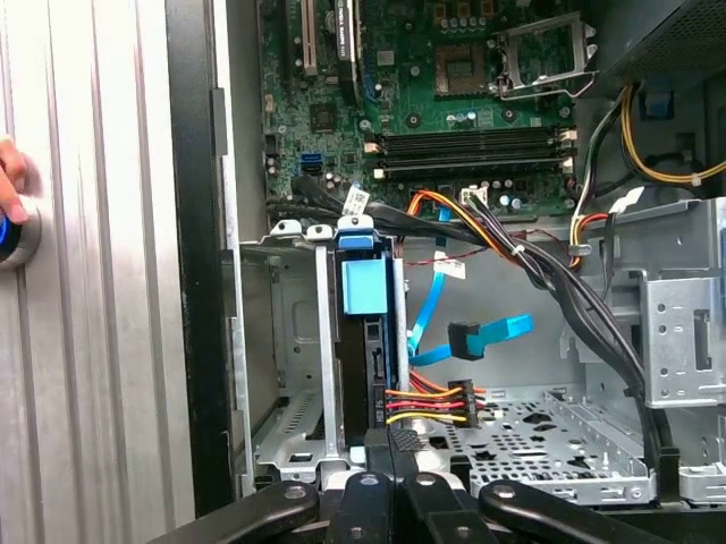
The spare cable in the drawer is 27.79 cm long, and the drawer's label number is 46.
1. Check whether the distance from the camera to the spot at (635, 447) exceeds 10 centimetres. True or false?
true
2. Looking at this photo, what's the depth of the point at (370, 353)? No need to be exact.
22 centimetres
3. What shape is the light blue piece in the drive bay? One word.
Rectangular
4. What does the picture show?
It shows the inside of an open desktop computer case, with a green circuit board, cables and metal drive bays, and a black gripper at the bottom edge.
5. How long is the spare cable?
27.79 cm
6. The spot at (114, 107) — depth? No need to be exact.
39 centimetres
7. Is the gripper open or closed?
It looks closed.
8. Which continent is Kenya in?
Kenya is in Africa.
